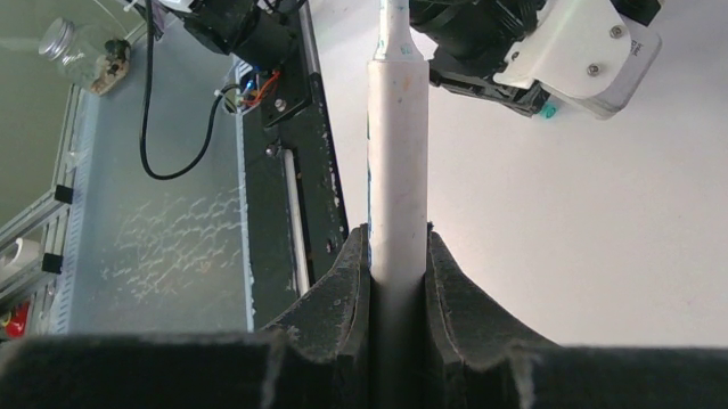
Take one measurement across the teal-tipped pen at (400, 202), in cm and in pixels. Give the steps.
True size ≈ 1.1 cm
Edges: (369, 202), (426, 203)
Size in the image = √((426 − 369)² + (203 − 202)²) = 57 px
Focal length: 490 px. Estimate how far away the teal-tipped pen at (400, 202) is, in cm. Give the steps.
Depth = focal length × true size / size in the image = 490 × 1.1 / 57 = 9.5 cm
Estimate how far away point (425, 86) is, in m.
0.093
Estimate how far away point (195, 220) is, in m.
0.583
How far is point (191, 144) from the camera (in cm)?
64.9
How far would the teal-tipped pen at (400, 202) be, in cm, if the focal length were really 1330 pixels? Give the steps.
Depth = focal length × true size / size in the image = 1330 × 1.1 / 57 = 25.7 cm
